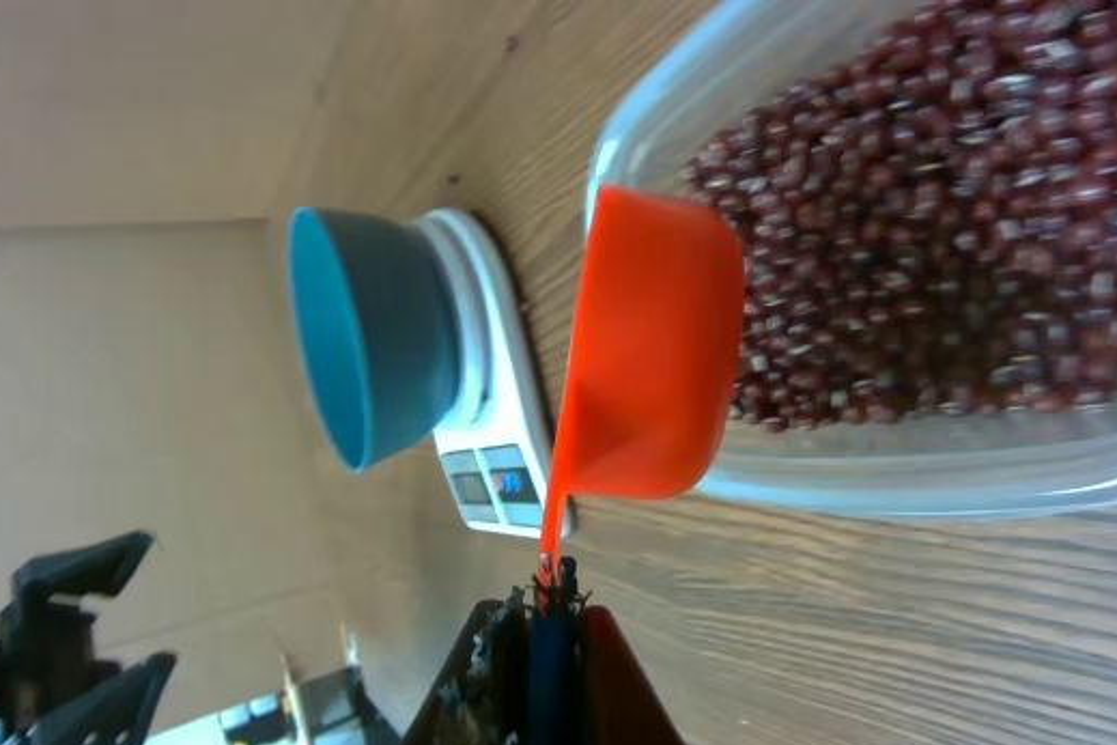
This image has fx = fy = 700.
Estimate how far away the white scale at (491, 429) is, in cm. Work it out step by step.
Real size ≈ 21.5 cm
Opposite edges: (458, 208), (504, 532)
Apparent size = √((504 - 458)² + (532 - 208)²) = 327 px
Distance = focal length × real size / apparent size = 700 × 21.5 / 327 = 46.0 cm
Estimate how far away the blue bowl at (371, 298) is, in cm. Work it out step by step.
Real size ≈ 13.7 cm
Opposite edges: (352, 215), (402, 448)
Apparent size = √((402 - 352)² + (448 - 215)²) = 238 px
Distance = focal length × real size / apparent size = 700 × 13.7 / 238 = 40.3 cm
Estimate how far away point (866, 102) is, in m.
0.172
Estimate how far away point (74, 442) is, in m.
0.971
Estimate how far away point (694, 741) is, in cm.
35.5
